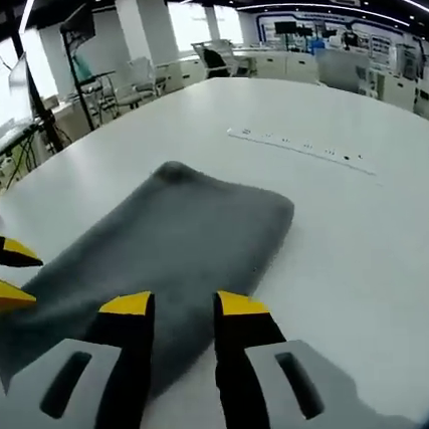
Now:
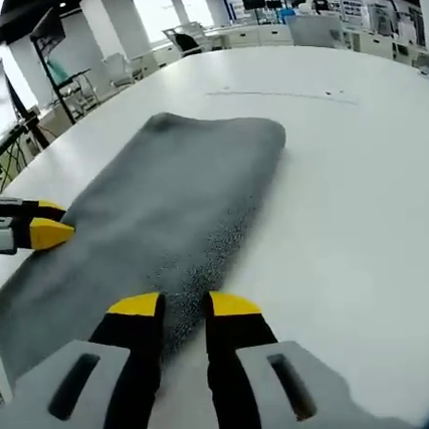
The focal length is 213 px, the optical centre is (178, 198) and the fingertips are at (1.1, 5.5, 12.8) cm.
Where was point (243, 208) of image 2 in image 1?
[244, 283]
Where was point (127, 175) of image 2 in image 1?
[133, 226]
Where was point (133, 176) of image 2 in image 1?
[139, 230]
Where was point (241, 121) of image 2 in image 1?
[254, 191]
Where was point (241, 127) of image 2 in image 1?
[252, 198]
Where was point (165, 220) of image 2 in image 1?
[165, 287]
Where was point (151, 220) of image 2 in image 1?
[151, 283]
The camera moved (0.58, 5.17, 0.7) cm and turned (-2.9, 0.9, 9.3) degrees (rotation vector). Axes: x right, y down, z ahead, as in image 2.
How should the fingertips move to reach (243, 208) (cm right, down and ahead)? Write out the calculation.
In image 1: (244, 283)
Lens distortion: too large to triangulate
Depth ≈ 14.8 cm
Right of the camera ≈ 4.7 cm
Down from the camera ≈ 0.7 cm
Offset = (right, down, depth) - fingertips = (4.7, 0.7, 14.8) - (1.1, 5.5, 12.8) = (3.6, -4.8, 2.0) cm
Would closing now pinch that exact spot? no
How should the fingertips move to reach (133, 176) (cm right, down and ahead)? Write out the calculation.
In image 1: (139, 230)
Lens distortion: small
Without the rotation = (139, 230) rotated by (2.9, -0.9, -9.3) degrees = (141, 225)
Shift in y = 225 - 176 = 49 px
Pixels from centre = 225 - 198 = 27 px
Depth = (focal length * move down - pixels from centre * move ahead) / shift = (213 * 5.17 - 27 * 0.7) / 49 = (1101.21 - 18.9) / 49 = 1082.31 / 49 = 22.1 cm
Right of the camera ≈ -4.8 cm
Down from the camera ≈ -2.4 cm
Offset = (right, down, depth) - fingertips = (-4.8, -2.4, 22.1) - (1.1, 5.5, 12.8) = (-5.9, -7.9, 9.3) cm
Would closing now pinch that exact spot? no
